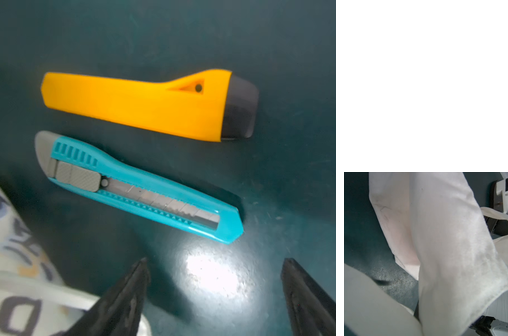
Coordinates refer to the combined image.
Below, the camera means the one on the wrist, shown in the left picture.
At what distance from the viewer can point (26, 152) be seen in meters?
0.188

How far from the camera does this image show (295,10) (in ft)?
0.323

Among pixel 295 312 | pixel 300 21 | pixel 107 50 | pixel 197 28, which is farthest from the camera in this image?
pixel 107 50

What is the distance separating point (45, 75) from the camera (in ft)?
0.534

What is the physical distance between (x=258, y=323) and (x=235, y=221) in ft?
0.246

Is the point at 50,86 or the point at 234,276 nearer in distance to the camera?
the point at 234,276

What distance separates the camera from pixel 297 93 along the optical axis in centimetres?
10.2

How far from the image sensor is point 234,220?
0.384 ft

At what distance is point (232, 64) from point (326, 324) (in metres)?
0.128

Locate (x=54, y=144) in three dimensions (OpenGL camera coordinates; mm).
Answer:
(-80, 16, -159)

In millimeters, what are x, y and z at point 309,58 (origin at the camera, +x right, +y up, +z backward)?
(85, 62, -98)

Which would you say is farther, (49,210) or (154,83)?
(49,210)

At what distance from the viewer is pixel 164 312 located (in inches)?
6.07

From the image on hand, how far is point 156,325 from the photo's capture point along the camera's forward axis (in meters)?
0.158

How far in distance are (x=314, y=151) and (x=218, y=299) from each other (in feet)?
0.389

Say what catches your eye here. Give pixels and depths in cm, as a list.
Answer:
- teal art knife (139,189): 14.1 cm
- orange cutter (139,102): 12.8 cm

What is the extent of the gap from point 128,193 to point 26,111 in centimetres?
11.3

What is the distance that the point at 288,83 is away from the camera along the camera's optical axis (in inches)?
4.08
